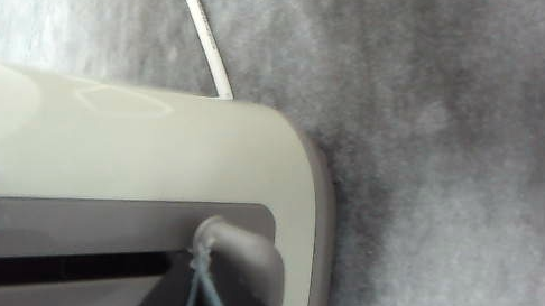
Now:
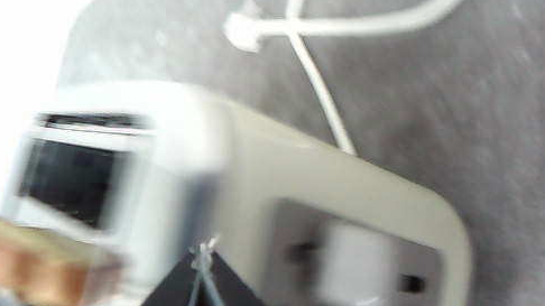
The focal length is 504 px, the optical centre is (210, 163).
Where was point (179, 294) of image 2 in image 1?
on the gripper
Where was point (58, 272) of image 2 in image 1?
out of view
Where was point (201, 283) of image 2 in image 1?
on the gripper
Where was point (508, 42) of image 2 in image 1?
out of view
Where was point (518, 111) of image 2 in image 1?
out of view
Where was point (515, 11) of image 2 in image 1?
out of view
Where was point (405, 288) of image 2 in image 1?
hidden
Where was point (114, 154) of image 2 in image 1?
out of view
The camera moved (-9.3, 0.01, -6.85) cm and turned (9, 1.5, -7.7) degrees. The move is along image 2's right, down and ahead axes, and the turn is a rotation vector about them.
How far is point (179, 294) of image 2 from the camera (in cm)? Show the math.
Match in image 1: it moves with the camera, so can't triangulate
Estimated depth: about 10.3 cm
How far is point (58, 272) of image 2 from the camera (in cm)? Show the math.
Match in image 1: out of view, so can't triangulate
Estimated depth: about 20.0 cm
